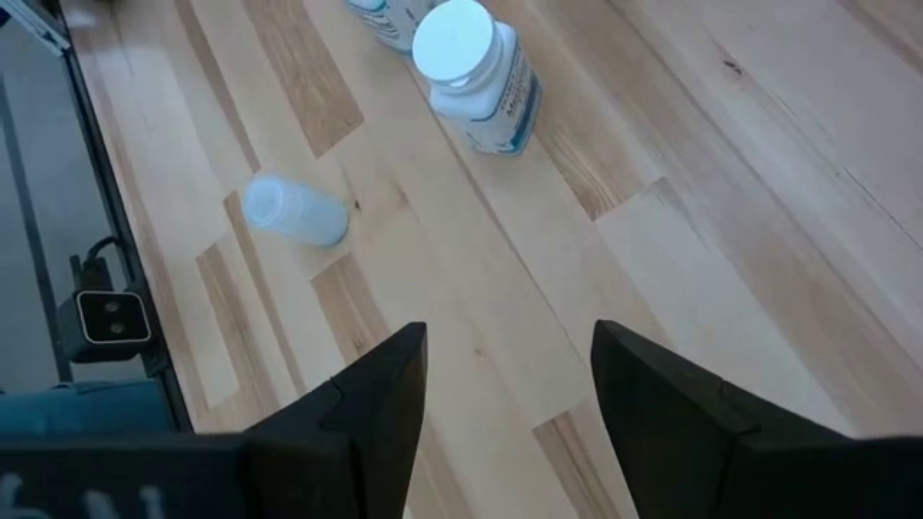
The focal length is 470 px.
Q: Measured horizontally, which is nearer the right border of the photo: the small bottle at (296, 212) or the white bottle at (472, 61)?
A: the white bottle
Q: Approaching the small bottle at (296, 212) to sweep it over to the white bottle at (472, 61): come at it from the right or left, in camera terms?
A: left
